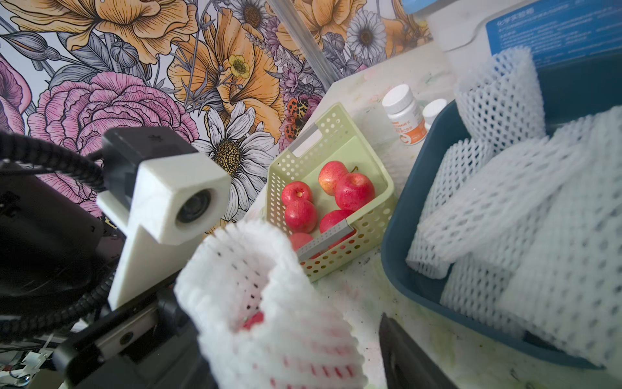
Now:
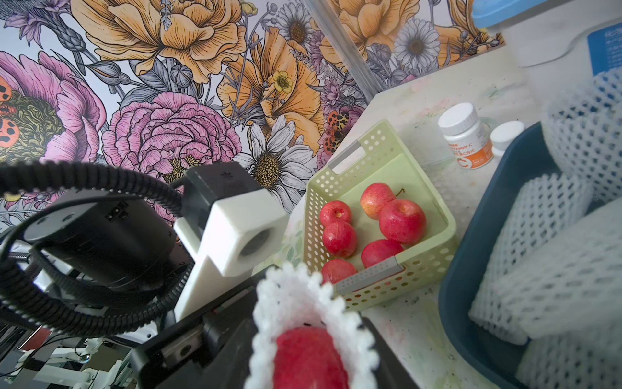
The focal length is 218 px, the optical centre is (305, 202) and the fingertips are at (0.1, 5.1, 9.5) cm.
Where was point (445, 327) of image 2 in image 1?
[387, 273]
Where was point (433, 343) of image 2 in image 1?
[381, 292]
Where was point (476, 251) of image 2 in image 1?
[411, 208]
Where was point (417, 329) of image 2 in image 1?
[369, 284]
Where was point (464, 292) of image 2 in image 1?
[402, 242]
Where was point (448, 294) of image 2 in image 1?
[388, 244]
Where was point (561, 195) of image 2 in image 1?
[470, 155]
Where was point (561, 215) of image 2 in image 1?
[470, 171]
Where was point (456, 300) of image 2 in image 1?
[395, 249]
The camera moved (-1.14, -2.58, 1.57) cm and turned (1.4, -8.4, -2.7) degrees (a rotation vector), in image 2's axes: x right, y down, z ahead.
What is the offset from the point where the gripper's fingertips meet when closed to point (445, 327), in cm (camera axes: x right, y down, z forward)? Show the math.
Same point in image 1: (387, 273)
Lens distortion: small
With the camera's turn undone = (387, 273) rotated by (-1.4, 8.4, 2.7) degrees = (423, 289)
Disparity in y = 289 - 327 = -38 px
Pixels from centre = 289 - 202 = 87 px
Depth = (focal length · move down - pixels from centre · move ahead) / disparity = (218 · (-2.58) - 87 · 1.57) / (-38) = (-562.44 - 136.59) / (-38) = -699.03 / (-38) = 18.4 cm
Right of the camera ≈ 11.9 cm
Down from the camera ≈ 9.8 cm
From the fingertips = (right, down, depth) - fingertips = (11.9, 9.8, 18.4) - (0.1, 5.1, 9.5) = (11.8, 4.7, 8.9) cm
Between the fingers? no
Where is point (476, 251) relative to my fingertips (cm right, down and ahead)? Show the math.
Same point in image 1: (411, 208)
Lens distortion: small, but non-square pixels can throw off triangulation
Estimated depth ≈ 20.4 cm
Right of the camera ≈ 16.0 cm
Down from the camera ≈ 4.2 cm
From the fingertips = (right, down, depth) - fingertips = (16.0, 4.2, 20.4) - (0.1, 5.1, 9.5) = (15.9, -0.9, 10.9) cm
Between the fingers? no
